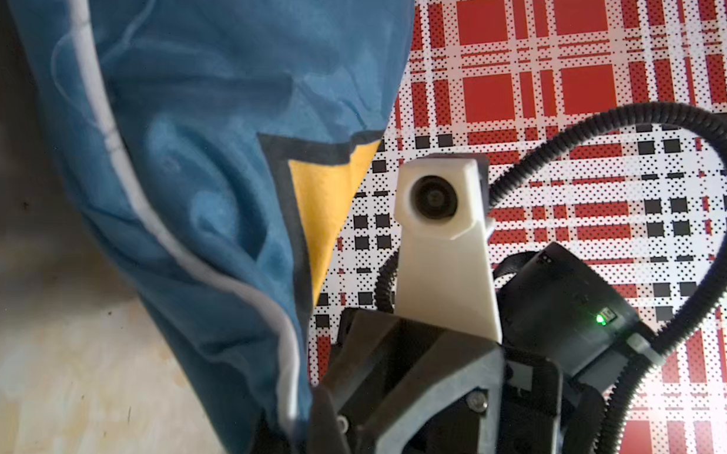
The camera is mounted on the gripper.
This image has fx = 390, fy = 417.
Query: What's the z-distance of the point at (711, 27) from the camera?
Result: 636 millimetres
Query: I need to know which is nearer the camera, the point at (172, 41) or the point at (674, 252).
Result: the point at (172, 41)
Query: Could you figure out which of the point at (625, 251) and the point at (88, 124) is farther away?
Result: the point at (625, 251)
Query: how far away is the point at (630, 292) from the camera in this shot
Result: 648 millimetres
Query: Measure the straight-line distance from the point at (711, 27) to the point at (172, 41).
Result: 801 millimetres
Query: Range to the point at (218, 168)?
Result: 76 millimetres
